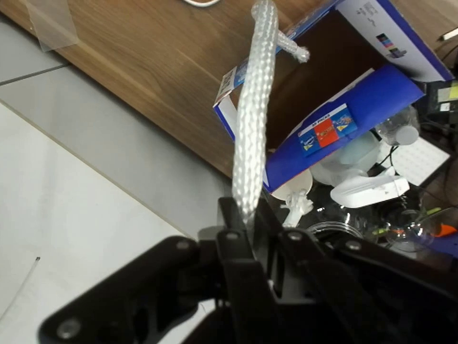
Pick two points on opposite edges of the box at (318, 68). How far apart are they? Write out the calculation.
Real span ~ 16.8 cm
Endpoints: (293, 27), (360, 134)
Span in pixels = sqrt((360 - 293)**2 + (134 - 27)**2) = 126 px
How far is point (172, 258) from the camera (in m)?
0.11
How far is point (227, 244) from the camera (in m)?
0.12
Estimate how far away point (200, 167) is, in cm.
82.8
